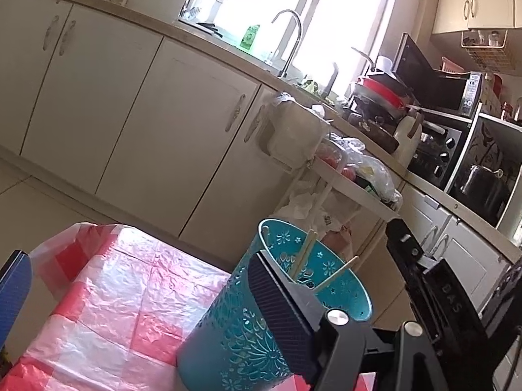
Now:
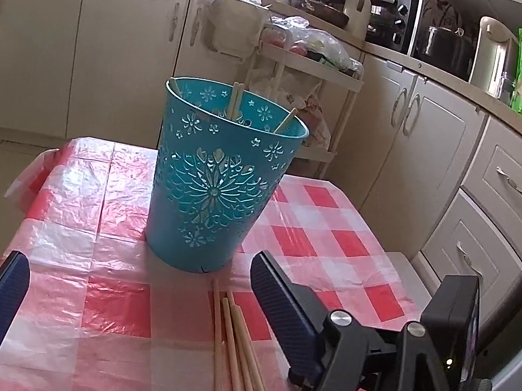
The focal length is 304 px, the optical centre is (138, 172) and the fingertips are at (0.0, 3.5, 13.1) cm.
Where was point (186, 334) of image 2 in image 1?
out of view
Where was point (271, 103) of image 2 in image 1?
[335, 256]
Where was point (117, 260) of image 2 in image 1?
[145, 384]
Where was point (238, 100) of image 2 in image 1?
[309, 249]
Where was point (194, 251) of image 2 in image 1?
out of view
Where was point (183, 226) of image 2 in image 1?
[227, 372]
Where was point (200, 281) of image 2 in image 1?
out of view
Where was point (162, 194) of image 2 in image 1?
[215, 336]
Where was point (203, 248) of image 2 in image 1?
out of view
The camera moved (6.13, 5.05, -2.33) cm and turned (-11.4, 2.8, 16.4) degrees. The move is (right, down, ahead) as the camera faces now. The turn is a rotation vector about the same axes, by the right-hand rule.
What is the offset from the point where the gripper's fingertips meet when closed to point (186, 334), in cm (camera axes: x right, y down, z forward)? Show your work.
Match in image 1: out of view, so can't triangulate
Depth ≈ 22.0 cm
Right of the camera ≈ 3.9 cm
Down from the camera ≈ 13.2 cm
Offset = (right, down, depth) - fingertips = (3.9, 13.2, 22.0) - (0.0, 3.5, 13.1) = (3.9, 9.7, 8.9) cm
Would closing now pinch that exact spot? no
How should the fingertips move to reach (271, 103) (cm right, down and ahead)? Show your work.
Match in image 1: (335, 256)
Lens distortion: too large to triangulate
Depth ≈ 28.8 cm
Right of the camera ≈ 13.8 cm
Down from the camera ≈ -7.2 cm
Offset = (right, down, depth) - fingertips = (13.8, -7.2, 28.8) - (0.0, 3.5, 13.1) = (13.8, -10.7, 15.7) cm
Would closing now pinch that exact spot? no
